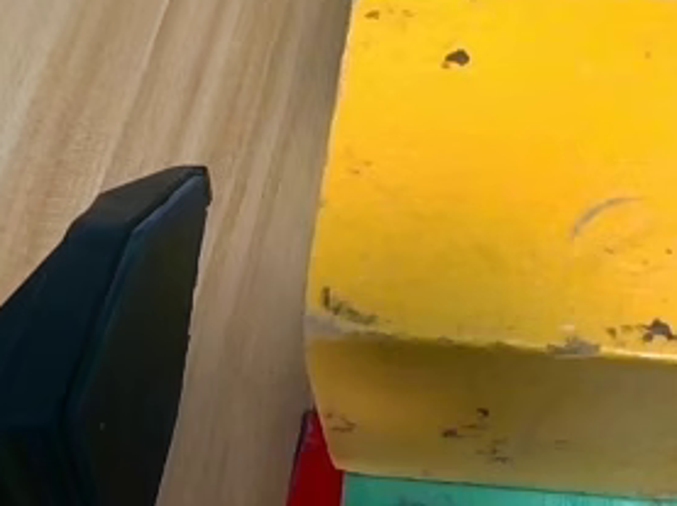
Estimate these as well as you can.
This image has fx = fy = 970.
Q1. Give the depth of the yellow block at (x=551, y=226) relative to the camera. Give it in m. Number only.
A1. 0.08

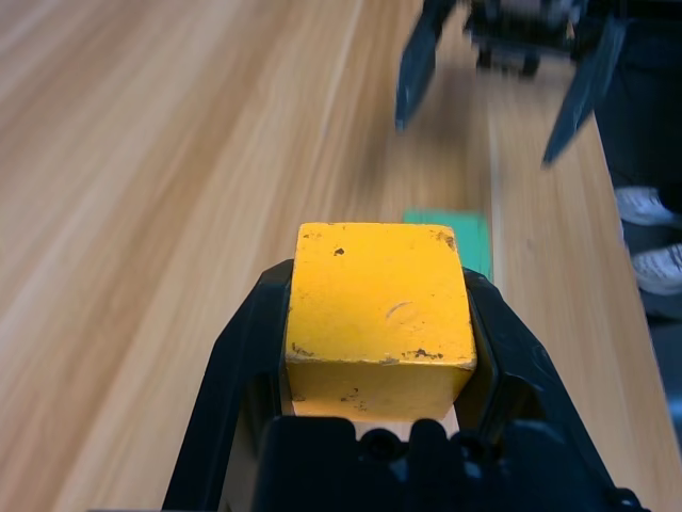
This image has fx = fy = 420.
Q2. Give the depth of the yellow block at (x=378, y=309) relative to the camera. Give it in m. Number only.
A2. 0.09

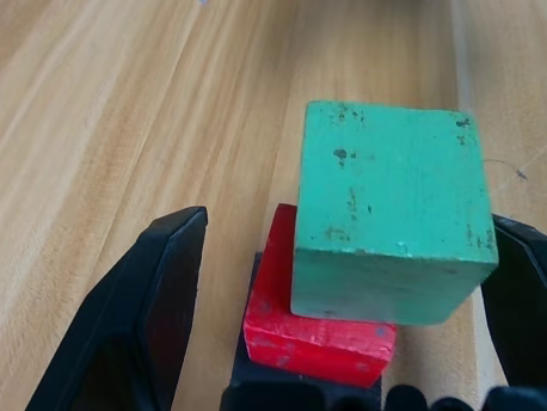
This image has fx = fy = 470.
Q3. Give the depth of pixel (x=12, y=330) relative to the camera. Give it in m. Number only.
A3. 0.16

